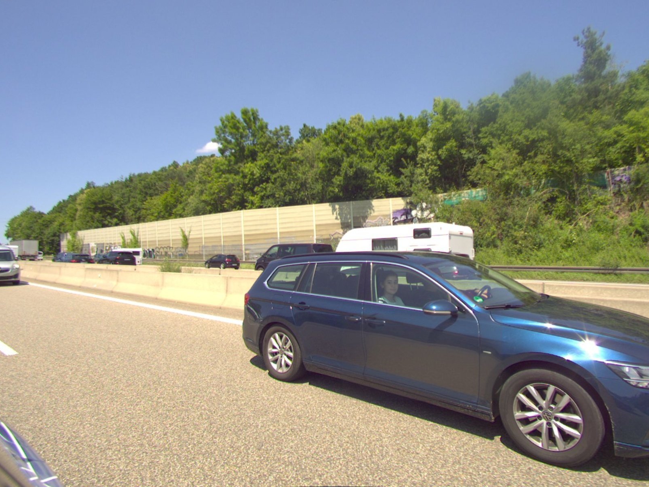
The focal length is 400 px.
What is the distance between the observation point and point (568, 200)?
3020cm

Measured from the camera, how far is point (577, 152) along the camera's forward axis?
2819 cm

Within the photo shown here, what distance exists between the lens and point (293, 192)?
48670mm

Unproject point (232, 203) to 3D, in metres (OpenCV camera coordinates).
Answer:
(-11.67, -4.87, 51.66)

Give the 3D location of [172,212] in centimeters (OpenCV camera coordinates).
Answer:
(-2700, -540, 7303)

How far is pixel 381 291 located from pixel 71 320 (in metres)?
7.36

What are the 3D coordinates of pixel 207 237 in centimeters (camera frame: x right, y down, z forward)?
(-1393, -74, 4891)

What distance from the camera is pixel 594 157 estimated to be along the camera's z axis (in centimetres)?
3234

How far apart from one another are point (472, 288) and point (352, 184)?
3661 centimetres

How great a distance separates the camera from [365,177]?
43116mm

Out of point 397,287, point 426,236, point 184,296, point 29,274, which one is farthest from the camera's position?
point 29,274

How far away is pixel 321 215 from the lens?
139 feet

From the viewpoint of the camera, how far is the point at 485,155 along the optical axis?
119 ft

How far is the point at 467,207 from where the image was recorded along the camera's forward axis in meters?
33.0

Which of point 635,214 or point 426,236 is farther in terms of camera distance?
point 635,214

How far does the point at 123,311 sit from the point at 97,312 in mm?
586

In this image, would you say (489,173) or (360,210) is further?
(360,210)

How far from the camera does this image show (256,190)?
4583cm

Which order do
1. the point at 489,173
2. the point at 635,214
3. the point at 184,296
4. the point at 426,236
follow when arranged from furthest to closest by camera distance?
the point at 489,173, the point at 635,214, the point at 426,236, the point at 184,296

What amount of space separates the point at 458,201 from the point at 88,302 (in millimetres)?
32936

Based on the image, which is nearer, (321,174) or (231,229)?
(321,174)

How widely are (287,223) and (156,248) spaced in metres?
24.5

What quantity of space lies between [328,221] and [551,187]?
67.8 feet
